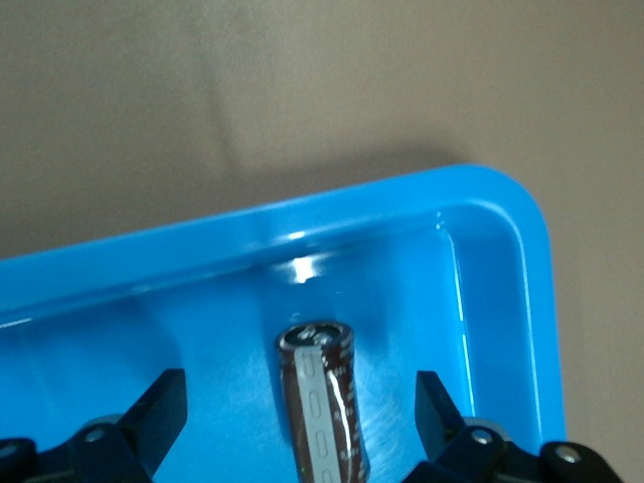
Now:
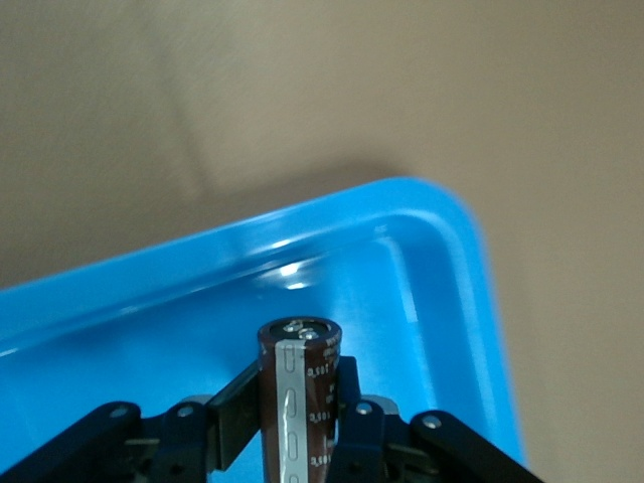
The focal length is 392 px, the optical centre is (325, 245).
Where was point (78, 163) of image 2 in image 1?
[132, 129]
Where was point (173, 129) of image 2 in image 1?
[231, 99]
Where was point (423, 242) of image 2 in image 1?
[485, 236]
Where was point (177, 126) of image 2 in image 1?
[235, 96]
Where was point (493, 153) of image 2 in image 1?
[561, 147]
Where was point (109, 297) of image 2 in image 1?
[160, 269]
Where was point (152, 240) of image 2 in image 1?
[201, 215]
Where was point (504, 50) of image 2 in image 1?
[583, 36]
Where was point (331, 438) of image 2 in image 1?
moved
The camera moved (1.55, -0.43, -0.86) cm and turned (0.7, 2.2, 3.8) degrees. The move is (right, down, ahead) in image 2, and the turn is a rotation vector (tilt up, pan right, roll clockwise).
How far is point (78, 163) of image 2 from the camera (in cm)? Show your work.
Match in image 1: (132, 129)
Lens distortion: small
Corrected for the turn = (132, 129) rotated by (-0.7, -2.2, -3.8) degrees = (106, 146)
Parallax in x = 106 - 78 = 28 px
Pixels from centre = 106 - 325 = -219 px
Depth = (focal length * move right - pixels from centre * move ahead) / parallax = (392 * 1.55 - (-219) * (-0.86)) / 28 = (607.6 - 188.34) / 28 = 419.26 / 28 = 15.0 cm
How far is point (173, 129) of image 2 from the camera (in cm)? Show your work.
Match in image 1: (231, 99)
Lens distortion: small
Corrected for the turn = (231, 99) rotated by (-0.7, -2.2, -3.8) degrees = (206, 110)
Parallax in x = 206 - 173 = 33 px
Pixels from centre = 206 - 325 = -119 px
Depth = (focal length * move right - pixels from centre * move ahead) / parallax = (392 * 1.55 - (-119) * (-0.86)) / 33 = (607.6 - 102.34) / 33 = 505.26 / 33 = 15.3 cm
